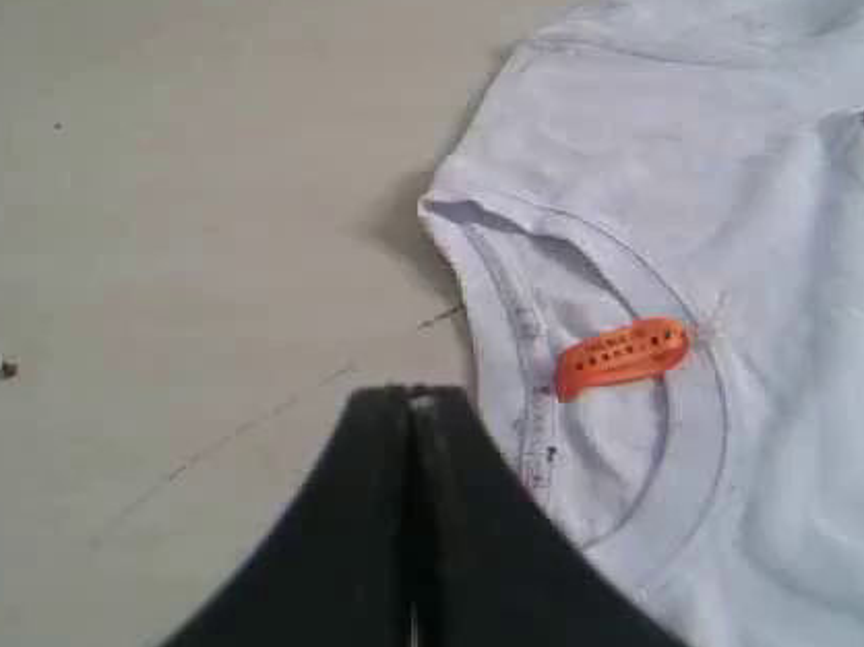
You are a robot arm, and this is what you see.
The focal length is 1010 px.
Input: How much more forward travel do the fingers need to be level with the orange neck tag?
a: 0.208 m
b: 0.331 m
c: 0.131 m
Output: a
Input: Give the along-axis distance from the fingertip plane to the collar.
a: 0.230 m
b: 0.124 m
c: 0.036 m
d: 0.067 m
Output: a
Input: Should the end effector go left or right so it's aligned with the orange neck tag?
a: right
b: left
Output: a
Input: Operator check: the collar left or right of TCP?
a: right
b: left
Output: a
